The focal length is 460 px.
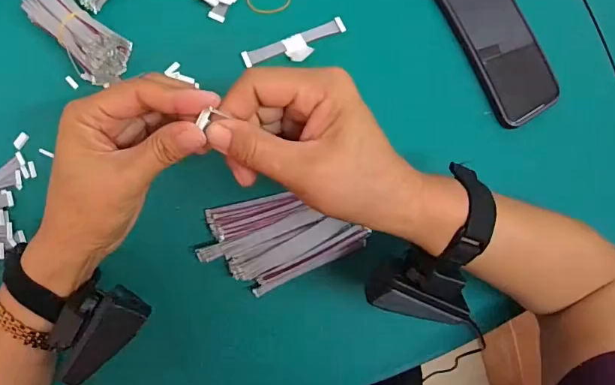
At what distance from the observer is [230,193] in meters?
0.348

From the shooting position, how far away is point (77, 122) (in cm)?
22.1

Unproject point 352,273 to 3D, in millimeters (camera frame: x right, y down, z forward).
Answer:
(37, 63, 352)

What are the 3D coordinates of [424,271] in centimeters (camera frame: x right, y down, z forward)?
(7.4, 5.1, 27.9)

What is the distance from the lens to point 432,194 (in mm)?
257

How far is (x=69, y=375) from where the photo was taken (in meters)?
0.251

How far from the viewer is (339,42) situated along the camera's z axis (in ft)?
1.182

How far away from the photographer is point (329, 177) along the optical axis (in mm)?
228

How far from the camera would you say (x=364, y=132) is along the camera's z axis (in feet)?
0.763

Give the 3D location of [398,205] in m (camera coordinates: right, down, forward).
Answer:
(0.049, 0.009, 0.247)

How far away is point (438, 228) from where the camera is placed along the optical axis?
262 mm

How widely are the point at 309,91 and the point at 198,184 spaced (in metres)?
0.151

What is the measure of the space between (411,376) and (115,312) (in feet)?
1.330

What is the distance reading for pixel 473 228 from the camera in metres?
0.264

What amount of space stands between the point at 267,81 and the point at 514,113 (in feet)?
0.800
